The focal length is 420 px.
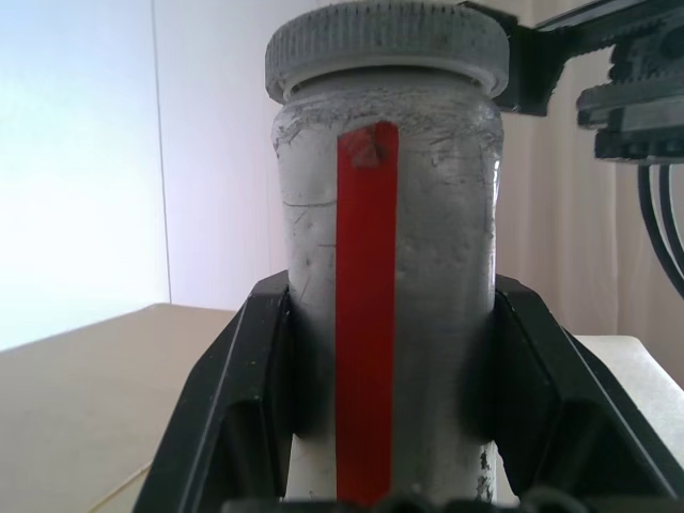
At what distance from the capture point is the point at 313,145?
67mm

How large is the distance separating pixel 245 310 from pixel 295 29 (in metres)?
0.047

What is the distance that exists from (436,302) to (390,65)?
0.038 metres

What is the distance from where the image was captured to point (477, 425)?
0.075 meters

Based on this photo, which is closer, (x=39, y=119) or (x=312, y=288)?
(x=312, y=288)

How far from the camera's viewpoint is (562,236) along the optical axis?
2.811ft

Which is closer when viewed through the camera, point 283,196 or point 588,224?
point 283,196

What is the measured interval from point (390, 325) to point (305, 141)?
3.3 cm

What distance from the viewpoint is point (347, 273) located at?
0.067 meters

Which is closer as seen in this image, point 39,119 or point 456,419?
point 456,419

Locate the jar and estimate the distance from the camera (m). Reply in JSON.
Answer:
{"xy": [385, 268], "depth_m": 0.066}

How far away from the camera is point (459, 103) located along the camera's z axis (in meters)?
0.065

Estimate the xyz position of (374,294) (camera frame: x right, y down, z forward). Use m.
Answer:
(0.005, 0.006, 0.066)

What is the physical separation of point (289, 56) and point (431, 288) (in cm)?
4.4

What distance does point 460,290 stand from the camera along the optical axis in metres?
0.068

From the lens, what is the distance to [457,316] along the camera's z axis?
0.226 feet

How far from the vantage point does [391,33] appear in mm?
61

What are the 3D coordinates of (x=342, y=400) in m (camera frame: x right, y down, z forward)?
(0.000, 0.024, 0.071)
